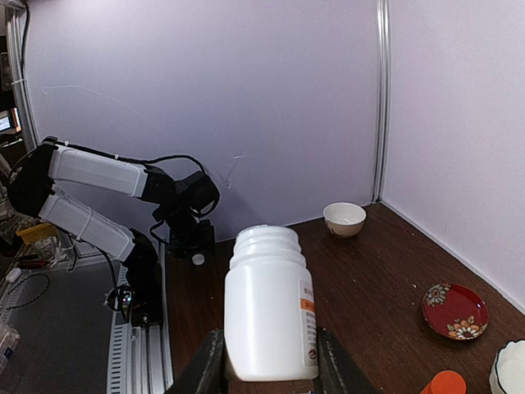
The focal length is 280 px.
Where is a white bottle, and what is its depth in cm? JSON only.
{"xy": [268, 293], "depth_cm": 8.5}
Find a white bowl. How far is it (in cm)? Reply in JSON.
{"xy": [349, 225], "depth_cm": 67.8}
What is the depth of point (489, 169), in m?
0.500
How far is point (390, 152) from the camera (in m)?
0.846
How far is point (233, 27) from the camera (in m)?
0.598
